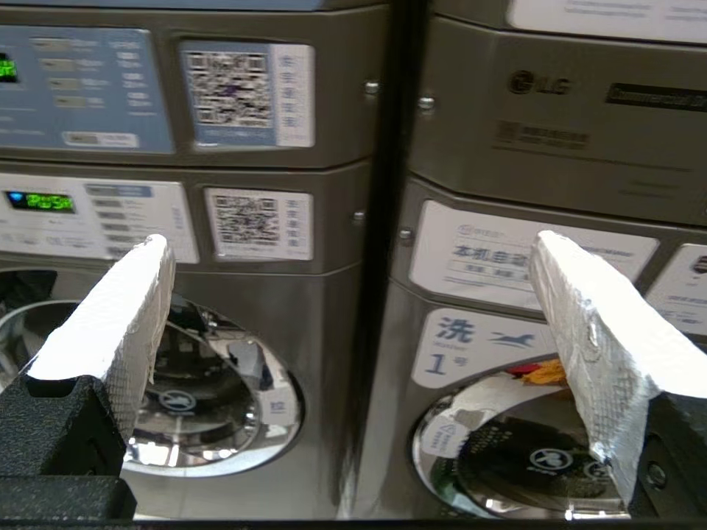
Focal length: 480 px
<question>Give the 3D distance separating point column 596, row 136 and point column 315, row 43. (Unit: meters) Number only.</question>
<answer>0.215</answer>
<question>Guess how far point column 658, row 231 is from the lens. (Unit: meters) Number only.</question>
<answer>0.410</answer>
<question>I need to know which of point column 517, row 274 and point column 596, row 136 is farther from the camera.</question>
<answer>point column 517, row 274</answer>
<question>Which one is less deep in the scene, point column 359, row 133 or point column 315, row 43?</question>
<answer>point column 315, row 43</answer>
